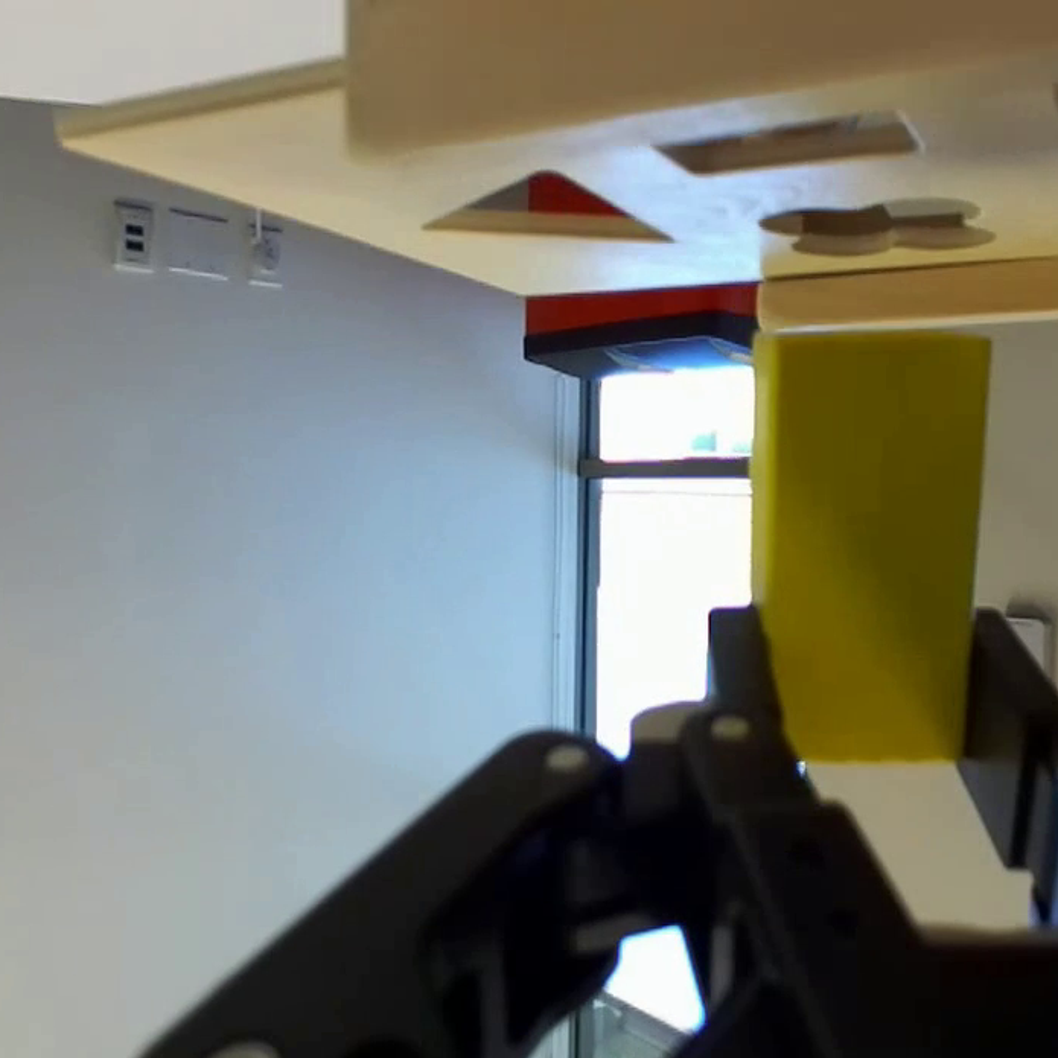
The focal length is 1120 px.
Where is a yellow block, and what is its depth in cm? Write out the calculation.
Location: (873, 527)
Edge pixels: (852, 765), (874, 333)
Apparent size = √((874 − 852)² + (765 − 333)²) = 433 px
Real size ≈ 6.1 cm
Depth = focal length × real size ÷ apparent size = 1120 × 6.1 ÷ 433 = 15.8 cm
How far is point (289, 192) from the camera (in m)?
0.188
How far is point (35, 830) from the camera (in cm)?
200.8
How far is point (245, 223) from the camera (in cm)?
214.3
